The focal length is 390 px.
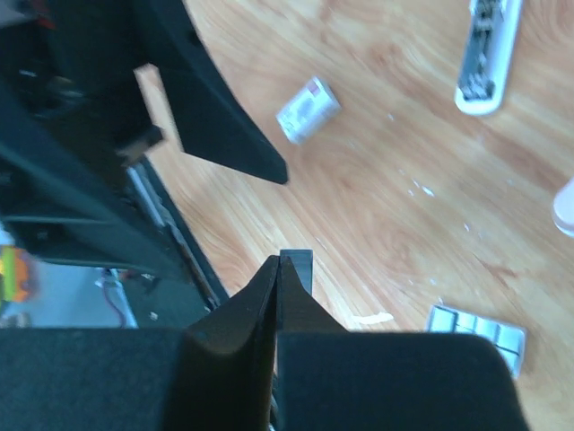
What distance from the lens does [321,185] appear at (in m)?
0.347

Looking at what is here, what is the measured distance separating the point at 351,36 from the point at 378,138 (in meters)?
0.105

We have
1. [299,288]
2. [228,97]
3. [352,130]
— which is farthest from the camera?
[352,130]

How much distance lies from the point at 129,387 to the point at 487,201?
273 mm

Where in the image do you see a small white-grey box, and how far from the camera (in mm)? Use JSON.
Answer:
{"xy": [307, 109], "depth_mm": 347}

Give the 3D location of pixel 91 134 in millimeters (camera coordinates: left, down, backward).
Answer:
(91, -38, -181)

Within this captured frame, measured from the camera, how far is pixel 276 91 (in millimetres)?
397

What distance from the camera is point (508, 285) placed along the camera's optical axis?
244mm

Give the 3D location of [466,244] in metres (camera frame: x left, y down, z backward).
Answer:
(-0.124, 0.020, -0.263)

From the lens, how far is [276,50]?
0.404m

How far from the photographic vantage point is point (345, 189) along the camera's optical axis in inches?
13.02

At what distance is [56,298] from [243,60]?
1.686ft

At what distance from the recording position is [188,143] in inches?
8.55

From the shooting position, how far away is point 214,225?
0.434 meters

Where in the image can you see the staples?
(299, 266)

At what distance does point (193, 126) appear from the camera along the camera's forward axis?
20.6 centimetres

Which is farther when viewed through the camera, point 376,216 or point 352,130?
point 352,130

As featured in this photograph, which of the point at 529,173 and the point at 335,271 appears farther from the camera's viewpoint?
the point at 335,271

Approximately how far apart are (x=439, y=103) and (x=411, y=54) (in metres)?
0.052
